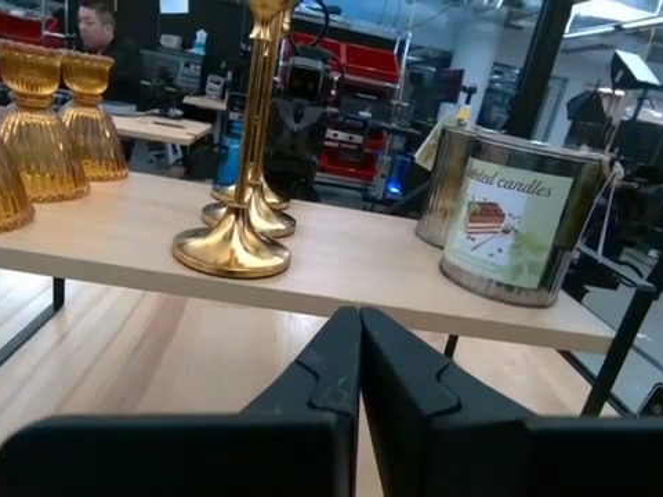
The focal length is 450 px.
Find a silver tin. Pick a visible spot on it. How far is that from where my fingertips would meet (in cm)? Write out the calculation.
Where the fingertips would meet: pixel (361, 330), depth ≈ 11.0 cm
Silver tin: pixel (514, 158), depth ≈ 24.6 cm
Ahead = object depth - fingertip depth = 24.6 - 11.0 = 13.6 cm
Right of the fingertips ≈ 9.8 cm
Down from the fingertips ≈ -7.2 cm
Distance = √(ahead² + right² + down²) = √(13.6² + 9.8² + (-7.2)²) = 18.2 cm
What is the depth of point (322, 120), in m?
0.559
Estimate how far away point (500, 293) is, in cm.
26.6
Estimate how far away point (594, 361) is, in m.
0.536
